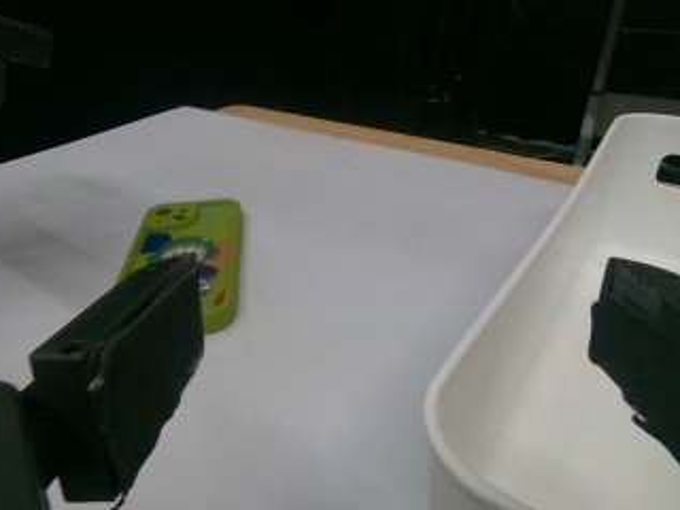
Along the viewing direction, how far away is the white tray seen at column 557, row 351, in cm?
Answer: 23.8 cm
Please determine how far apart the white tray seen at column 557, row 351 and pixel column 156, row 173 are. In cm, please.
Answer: 40.3 cm
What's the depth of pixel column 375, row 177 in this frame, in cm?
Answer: 44.1 cm
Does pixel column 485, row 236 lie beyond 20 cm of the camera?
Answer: Yes
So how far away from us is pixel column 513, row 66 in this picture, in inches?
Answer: 78.6 in
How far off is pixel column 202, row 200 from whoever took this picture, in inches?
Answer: 15.1 in
